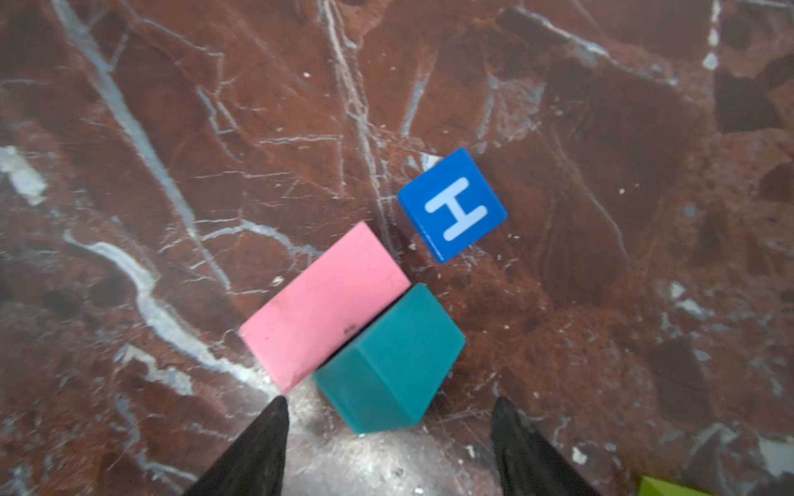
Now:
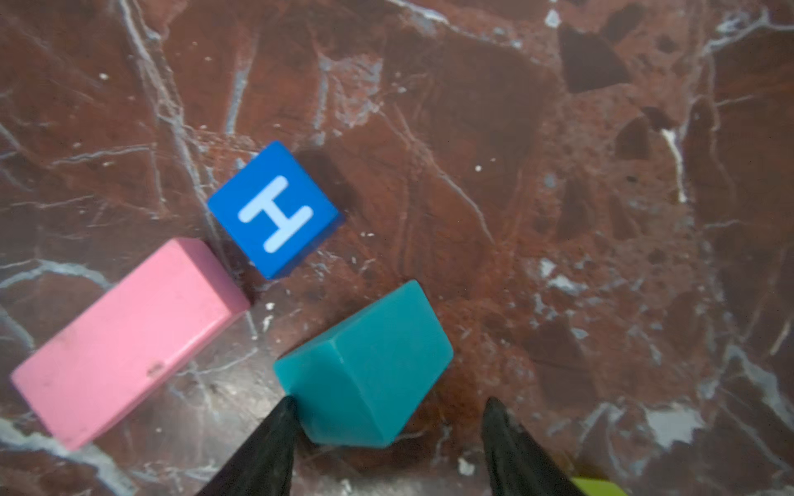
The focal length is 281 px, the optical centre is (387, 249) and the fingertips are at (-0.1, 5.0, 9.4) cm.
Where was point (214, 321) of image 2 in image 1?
[396, 292]
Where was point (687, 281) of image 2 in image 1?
out of view
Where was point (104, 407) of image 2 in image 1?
[309, 357]
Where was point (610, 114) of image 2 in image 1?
[757, 156]
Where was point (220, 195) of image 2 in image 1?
[411, 186]
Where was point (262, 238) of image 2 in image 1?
[442, 228]
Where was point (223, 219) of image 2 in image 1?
[411, 208]
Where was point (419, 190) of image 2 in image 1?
[564, 203]
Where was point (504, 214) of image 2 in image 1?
[641, 236]
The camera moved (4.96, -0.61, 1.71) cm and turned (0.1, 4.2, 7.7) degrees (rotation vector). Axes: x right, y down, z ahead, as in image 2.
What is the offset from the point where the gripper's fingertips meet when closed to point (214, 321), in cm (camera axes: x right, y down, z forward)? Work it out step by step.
Same point in image 1: (396, 292)
Lens distortion: small
Corrected for the turn = (396, 292) rotated by (-0.1, -4.2, -7.7) degrees = (381, 292)
Parallax in x = 381 - 214 = 167 px
Pixels from centre = 381 - 387 = -6 px
Depth = (focal length * move right - pixels from centre * move ahead) / parallax = (281 * 4.96 - (-6) * 1.71) / 167 = (1393.76 - (-10.26)) / 167 = 1404.02 / 167 = 8.4 cm
Right of the camera ≈ -5.2 cm
Down from the camera ≈ 2.0 cm
Offset = (right, down, depth) - fingertips = (-5.2, 2.0, 8.4) - (-0.1, 5.0, 9.4) = (-5.1, -3.0, -1.0) cm
Between the fingers? no
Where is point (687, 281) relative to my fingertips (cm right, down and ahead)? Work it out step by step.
Same point in image 1: out of view, so can't triangulate
Depth ≈ 10.5 cm
Right of the camera = (x - centre x) * depth / focal length = (687 - 387) * 10.5 / 281 = 11.2 cm
Down from the camera = (y - centre y) * depth / focal length = (281 - 249) * 10.5 / 281 = 1.2 cm
Offset = (right, down, depth) - fingertips = (11.2, 1.2, 10.5) - (-0.1, 5.0, 9.4) = (11.3, -3.8, 1.1) cm
Between the fingers? no
